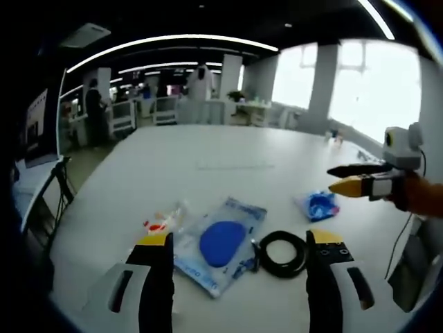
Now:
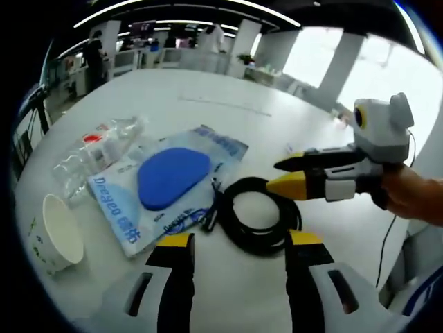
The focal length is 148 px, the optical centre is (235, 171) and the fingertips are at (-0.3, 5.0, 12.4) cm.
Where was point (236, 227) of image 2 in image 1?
[272, 265]
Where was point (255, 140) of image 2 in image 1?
[269, 198]
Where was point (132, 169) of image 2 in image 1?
[193, 243]
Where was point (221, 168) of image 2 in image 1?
[253, 230]
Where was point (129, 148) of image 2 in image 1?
[182, 227]
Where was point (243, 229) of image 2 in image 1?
[276, 265]
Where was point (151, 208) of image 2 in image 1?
[218, 266]
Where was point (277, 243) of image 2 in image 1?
[298, 268]
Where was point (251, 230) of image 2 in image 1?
[281, 265]
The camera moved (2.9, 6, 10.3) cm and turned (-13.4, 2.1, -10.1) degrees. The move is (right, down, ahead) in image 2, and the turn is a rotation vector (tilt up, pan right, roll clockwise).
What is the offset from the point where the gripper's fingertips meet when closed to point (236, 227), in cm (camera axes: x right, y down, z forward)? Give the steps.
Match in image 1: (272, 265)
Lens distortion: too large to triangulate
Estimated depth ≈ 14.9 cm
Right of the camera ≈ 0.1 cm
Down from the camera ≈ 6.0 cm
From the fingertips = (right, down, depth) − fingertips = (0.1, 6.0, 14.9) − (-0.3, 5.0, 12.4) = (0.4, 1.0, 2.5) cm
Between the fingers? no
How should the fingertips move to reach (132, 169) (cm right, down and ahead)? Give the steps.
Match in image 1: (193, 243)
Lens distortion: too large to triangulate
Estimated depth ≈ 15.5 cm
Right of the camera ≈ -13.2 cm
Down from the camera ≈ -0.2 cm
From the fingertips = (right, down, depth) − fingertips = (-13.2, -0.2, 15.5) − (-0.3, 5.0, 12.4) = (-12.9, -5.2, 3.1) cm
Between the fingers? no
